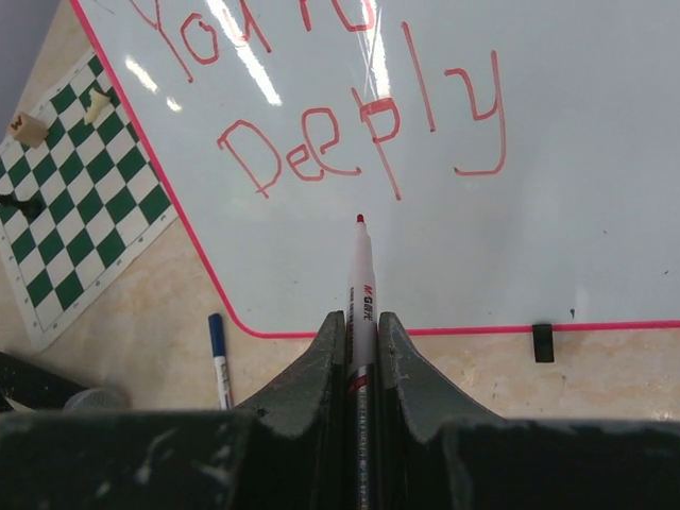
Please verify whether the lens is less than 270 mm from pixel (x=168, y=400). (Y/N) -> N
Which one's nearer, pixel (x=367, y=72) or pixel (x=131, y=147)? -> pixel (x=367, y=72)
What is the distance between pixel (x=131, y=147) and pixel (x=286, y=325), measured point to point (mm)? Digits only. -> 337
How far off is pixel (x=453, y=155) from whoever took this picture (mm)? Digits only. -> 268
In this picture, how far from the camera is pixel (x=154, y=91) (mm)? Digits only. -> 310
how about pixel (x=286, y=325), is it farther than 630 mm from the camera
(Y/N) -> N
